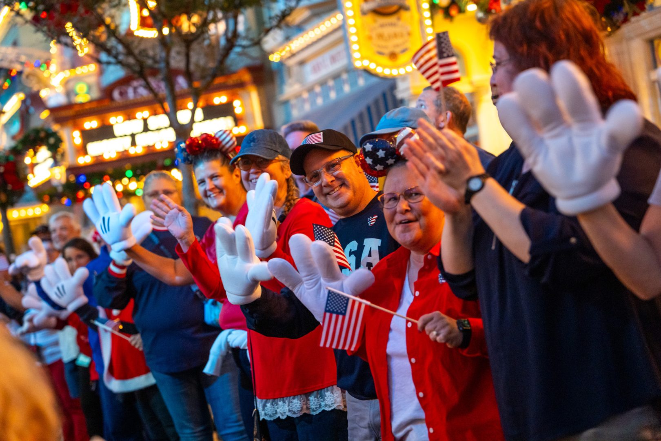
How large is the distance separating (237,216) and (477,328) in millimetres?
1700

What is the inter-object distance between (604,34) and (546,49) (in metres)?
1.03

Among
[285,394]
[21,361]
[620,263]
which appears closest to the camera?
[21,361]

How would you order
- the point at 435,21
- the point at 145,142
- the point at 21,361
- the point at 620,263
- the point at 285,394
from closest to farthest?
the point at 21,361
the point at 620,263
the point at 285,394
the point at 435,21
the point at 145,142

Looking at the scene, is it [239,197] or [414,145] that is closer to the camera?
[414,145]

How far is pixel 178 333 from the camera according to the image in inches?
175

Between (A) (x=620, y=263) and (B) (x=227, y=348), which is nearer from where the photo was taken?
(A) (x=620, y=263)

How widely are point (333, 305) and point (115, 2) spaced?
25.2ft

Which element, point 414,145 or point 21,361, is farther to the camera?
point 414,145

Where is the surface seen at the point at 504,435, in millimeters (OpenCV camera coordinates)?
(469, 580, 1969)

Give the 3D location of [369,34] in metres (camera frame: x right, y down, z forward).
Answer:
(0.40, -1.90, 7.44)

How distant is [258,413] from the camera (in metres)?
3.18

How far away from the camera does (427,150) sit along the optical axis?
5.99 ft

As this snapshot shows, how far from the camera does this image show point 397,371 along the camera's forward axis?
7.86 feet

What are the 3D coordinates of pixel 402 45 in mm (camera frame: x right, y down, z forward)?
(741, -1793, 7473)

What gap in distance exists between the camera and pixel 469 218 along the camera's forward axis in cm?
195

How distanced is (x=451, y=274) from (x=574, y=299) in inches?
15.1

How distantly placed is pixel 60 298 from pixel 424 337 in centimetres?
398

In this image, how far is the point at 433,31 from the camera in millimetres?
7379

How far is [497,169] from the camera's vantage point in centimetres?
206

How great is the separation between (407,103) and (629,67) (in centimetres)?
411

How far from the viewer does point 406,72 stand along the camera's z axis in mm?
7488

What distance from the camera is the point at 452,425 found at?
87.8 inches
